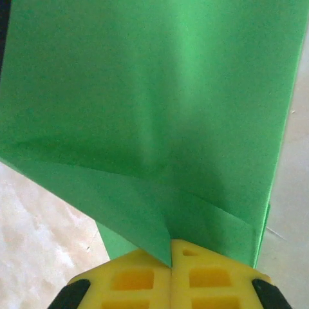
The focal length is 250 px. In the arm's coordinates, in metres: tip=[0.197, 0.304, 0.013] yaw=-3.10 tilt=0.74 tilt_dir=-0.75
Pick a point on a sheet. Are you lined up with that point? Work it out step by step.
Sheet: at (149, 96)
Spot straight below the gripper: (177, 249)
Gap right in the image ≈ -0.003 m
Gap up in the image ≈ 0.056 m
Image right, in the arm's axes = (cos(yaw), sin(yaw)) = (cos(-3.10), sin(-3.10)) = (-0.999, -0.042)
Image up, in the arm's axes = (-sin(yaw), cos(yaw)) = (0.042, -0.999)
Move = gap right × image right + gap up × image up = -0.003 × (-0.999, -0.042) + 0.056 × (0.042, -0.999) = (0.005, -0.056) m
Goal = tip + move = (0.197, 0.304) + (0.005, -0.056) = (0.202, 0.248) m
Distance to move = √(0.005² + (-0.056)²) = 0.056 m
Lined up (within 0.02 m)? 0.056 ≥ 0.02, so no
